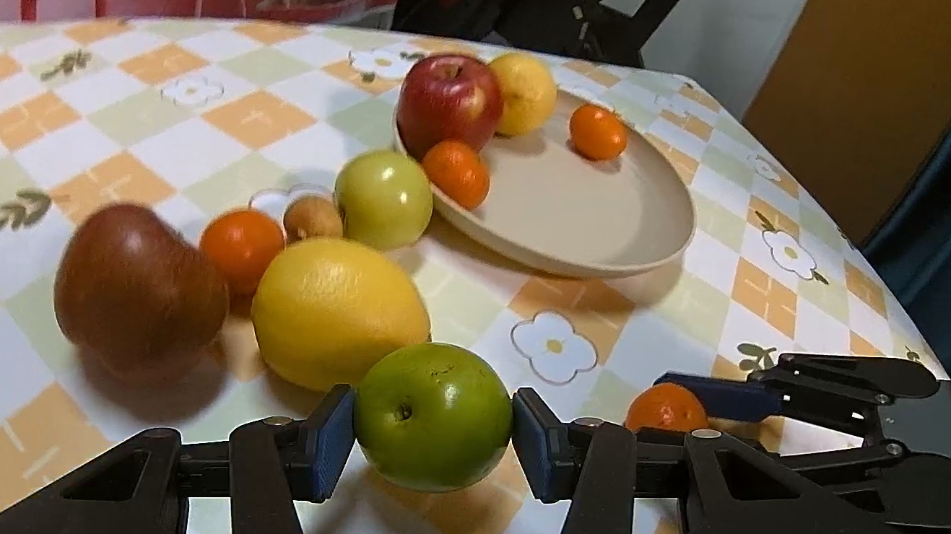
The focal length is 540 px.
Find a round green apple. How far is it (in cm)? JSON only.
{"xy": [434, 417], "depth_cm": 12.9}
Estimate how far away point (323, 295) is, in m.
0.170
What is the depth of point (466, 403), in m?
0.130
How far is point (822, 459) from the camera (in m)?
0.142
